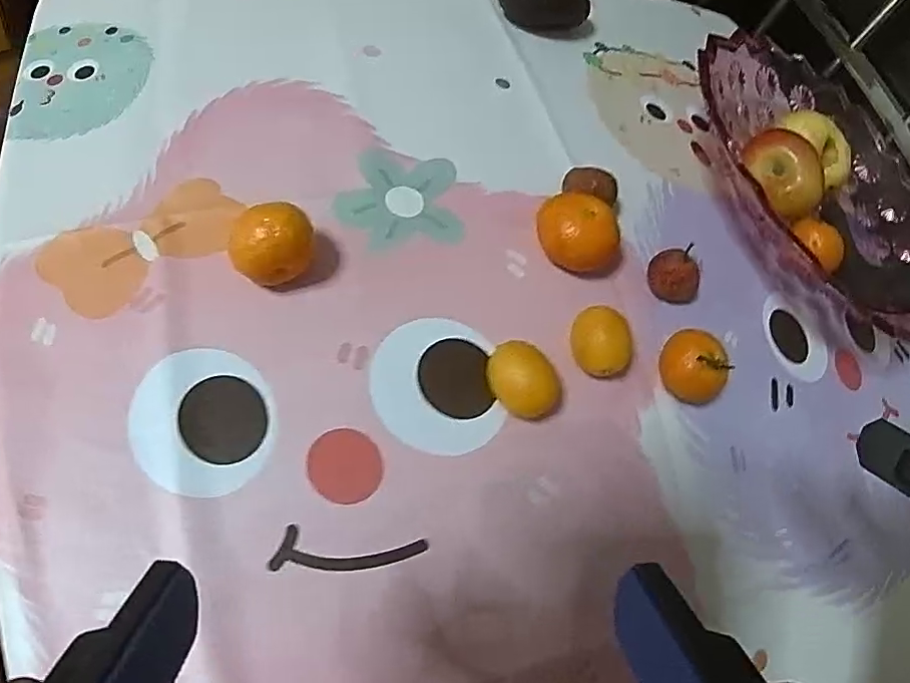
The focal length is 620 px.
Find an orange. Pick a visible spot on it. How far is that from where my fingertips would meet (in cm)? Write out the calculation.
Where the fingertips would meet: pixel (398, 570), depth ~ 13.1 cm
Orange: pixel (271, 237), depth ~ 26.2 cm
Ahead = object depth - fingertip depth = 26.2 - 13.1 = 13.1 cm
Right of the fingertips ~ -5.6 cm
Down from the fingertips ~ -11.1 cm
Distance = sqrt(ahead**2 + right**2 + down**2) = sqrt(13.1**2 + (-5.6)**2 + (-11.1)**2) = 18.1 cm
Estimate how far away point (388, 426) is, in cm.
28.3
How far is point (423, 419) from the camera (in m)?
0.29
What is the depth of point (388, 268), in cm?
30.9
